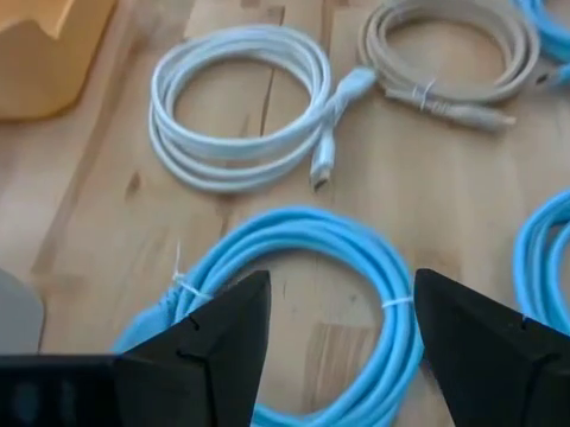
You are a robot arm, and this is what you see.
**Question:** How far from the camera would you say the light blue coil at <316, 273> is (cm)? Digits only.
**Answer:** 22.8

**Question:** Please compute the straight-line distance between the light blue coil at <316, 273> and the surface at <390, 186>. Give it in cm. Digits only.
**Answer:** 7.8

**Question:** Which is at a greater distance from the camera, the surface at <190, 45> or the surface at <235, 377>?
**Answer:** surface at <190, 45>

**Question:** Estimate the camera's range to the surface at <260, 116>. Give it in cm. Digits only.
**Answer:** 29.2

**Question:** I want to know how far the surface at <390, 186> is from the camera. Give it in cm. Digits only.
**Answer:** 25.3

